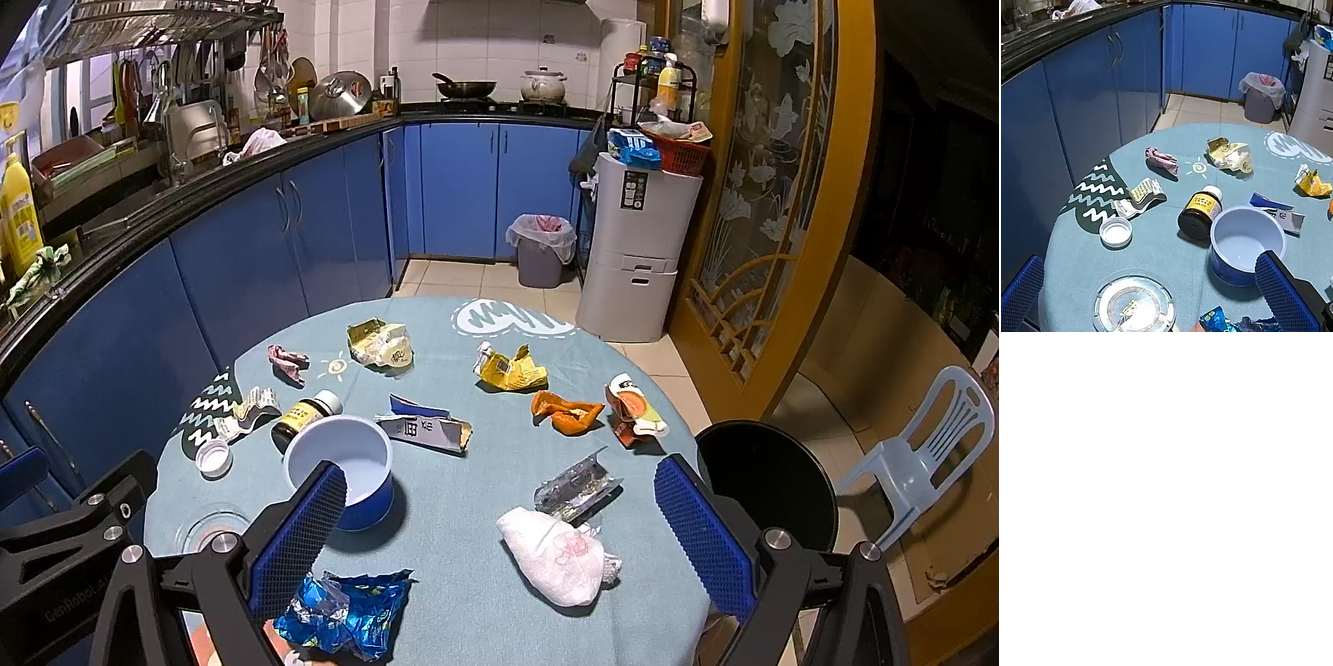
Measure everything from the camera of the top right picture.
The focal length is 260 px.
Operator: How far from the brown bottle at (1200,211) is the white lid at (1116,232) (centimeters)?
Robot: Straight line: 10.8 cm.
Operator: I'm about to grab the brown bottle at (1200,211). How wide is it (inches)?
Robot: I'd estimate 1.4 in.
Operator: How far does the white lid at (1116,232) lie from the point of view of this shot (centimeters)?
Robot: Approximately 31.7 cm.
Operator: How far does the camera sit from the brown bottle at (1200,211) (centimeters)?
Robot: The depth is 28.7 cm.
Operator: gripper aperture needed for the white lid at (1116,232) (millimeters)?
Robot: My estimate is 41 mm.
